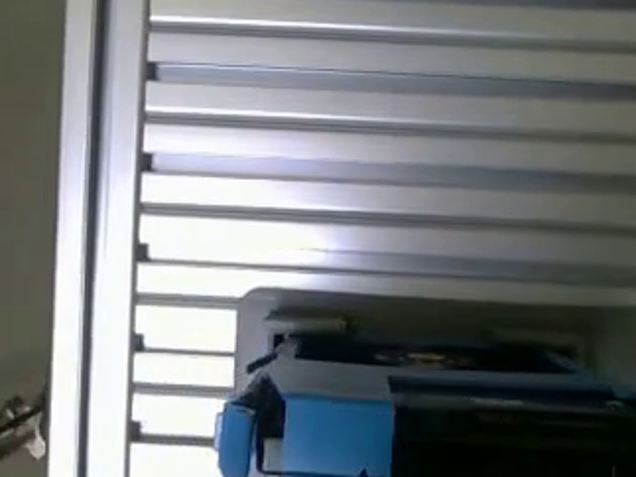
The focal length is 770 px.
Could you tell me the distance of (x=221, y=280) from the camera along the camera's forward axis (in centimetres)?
34.1

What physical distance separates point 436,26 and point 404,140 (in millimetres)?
51

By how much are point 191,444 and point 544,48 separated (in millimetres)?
233

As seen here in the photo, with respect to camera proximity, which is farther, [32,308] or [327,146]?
[32,308]

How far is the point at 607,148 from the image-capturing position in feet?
1.10

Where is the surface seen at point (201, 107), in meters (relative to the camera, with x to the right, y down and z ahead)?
(-0.051, -0.057, 0.344)

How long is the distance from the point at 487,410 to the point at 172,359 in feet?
0.62

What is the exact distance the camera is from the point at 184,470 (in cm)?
34.0

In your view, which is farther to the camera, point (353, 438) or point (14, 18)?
point (14, 18)

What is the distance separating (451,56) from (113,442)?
0.23 m

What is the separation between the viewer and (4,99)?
1.14 meters

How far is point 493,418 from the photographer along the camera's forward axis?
0.606 feet

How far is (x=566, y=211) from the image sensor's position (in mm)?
335

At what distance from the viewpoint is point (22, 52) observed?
3.753ft

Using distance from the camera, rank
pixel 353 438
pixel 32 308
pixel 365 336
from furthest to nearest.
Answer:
pixel 32 308, pixel 365 336, pixel 353 438

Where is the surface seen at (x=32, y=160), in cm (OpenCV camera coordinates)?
(-41.6, -11.2, 113.8)

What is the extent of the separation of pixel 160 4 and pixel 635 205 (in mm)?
226

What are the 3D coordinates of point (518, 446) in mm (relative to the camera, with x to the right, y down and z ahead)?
(49, 50, 183)

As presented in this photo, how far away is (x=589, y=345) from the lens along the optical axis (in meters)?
0.33

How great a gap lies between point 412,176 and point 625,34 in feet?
0.36

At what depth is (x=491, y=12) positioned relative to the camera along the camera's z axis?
339 mm

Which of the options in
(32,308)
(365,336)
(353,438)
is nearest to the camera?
(353,438)

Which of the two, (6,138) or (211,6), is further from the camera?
(6,138)
